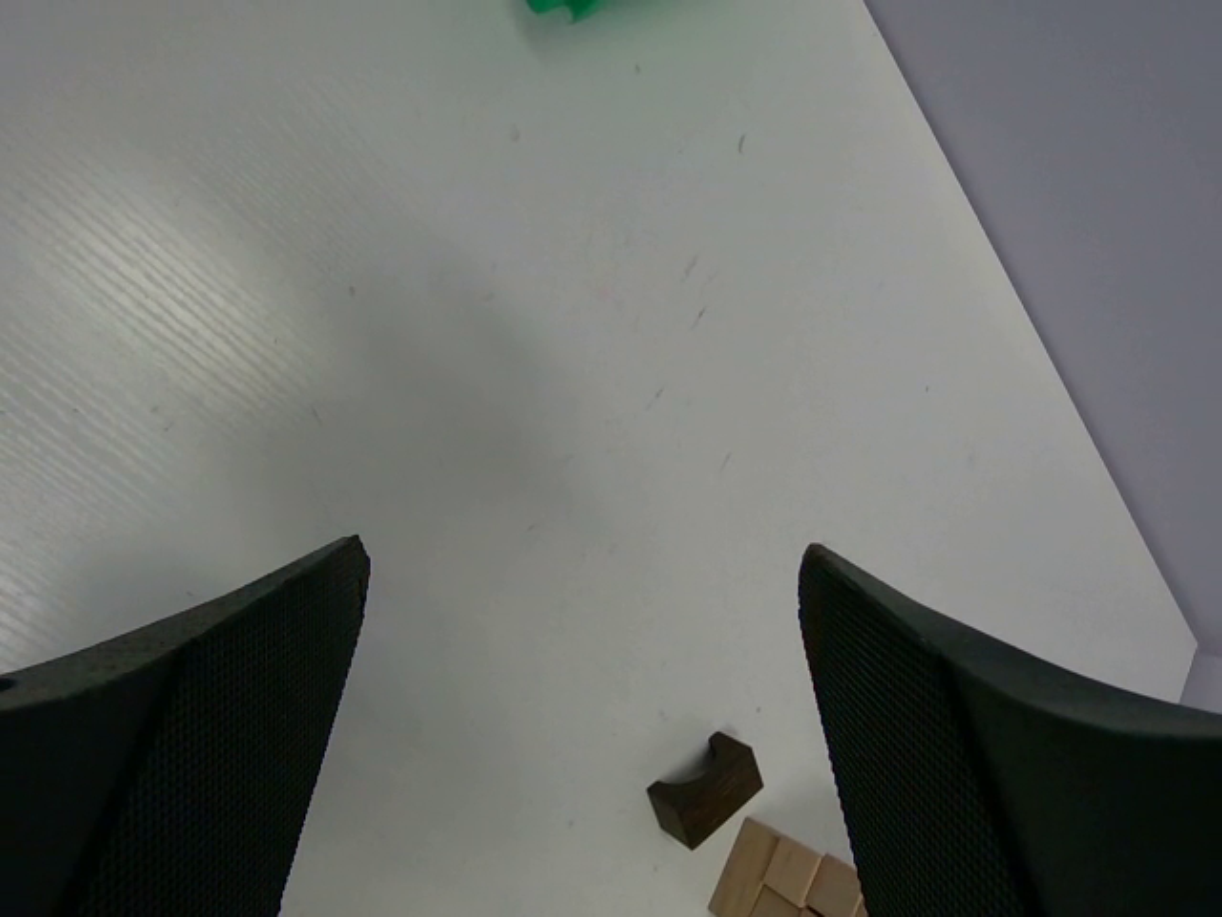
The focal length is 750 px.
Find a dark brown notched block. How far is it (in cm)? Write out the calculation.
Pixel: (694, 807)
Endpoints: (663, 826), (749, 749)
Size in the image = sqrt((749 - 663)^2 + (826 - 749)^2) = 115 px
Real size: about 6.5 cm
Distance from the camera = focal length * real size / size in the image = 750 * 6.5 / 115 = 42.4 cm
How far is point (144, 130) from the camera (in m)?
0.283
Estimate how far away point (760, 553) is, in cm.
47.1
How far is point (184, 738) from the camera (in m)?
0.087
